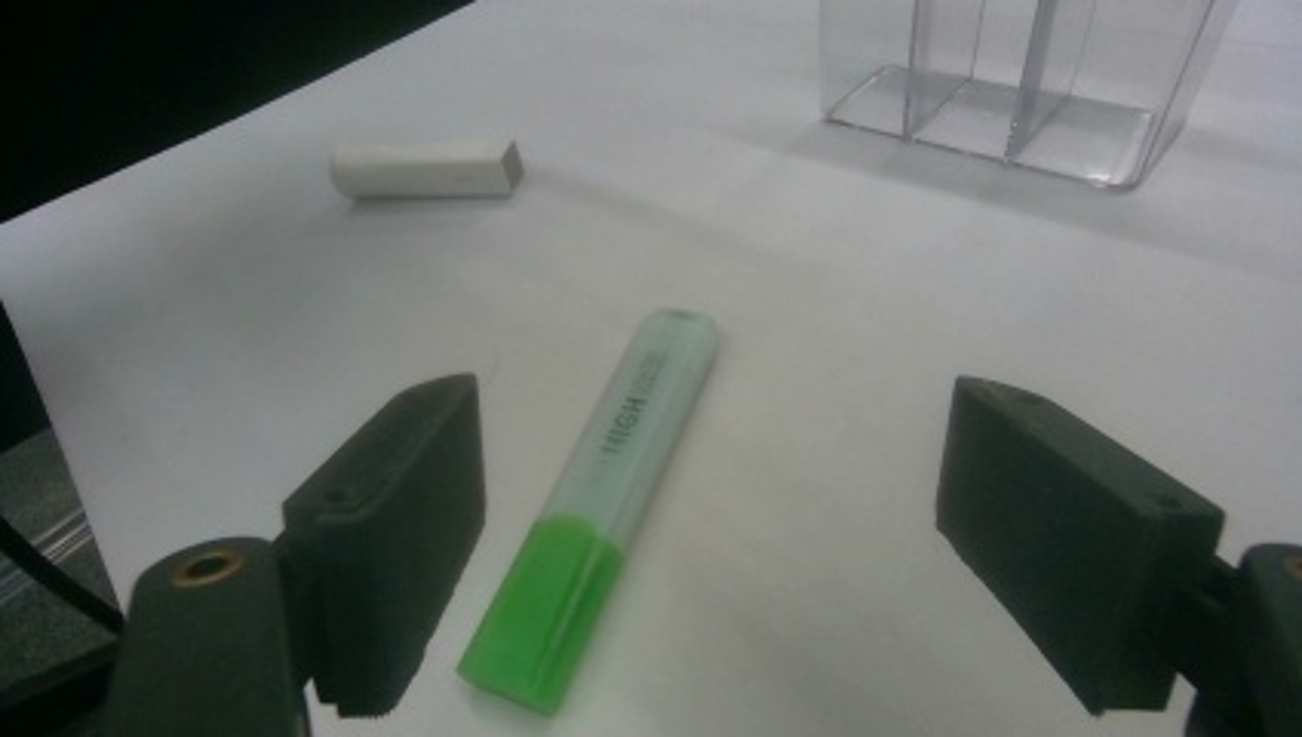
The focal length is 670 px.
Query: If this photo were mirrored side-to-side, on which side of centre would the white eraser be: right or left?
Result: Right.
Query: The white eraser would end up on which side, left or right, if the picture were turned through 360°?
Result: Left.
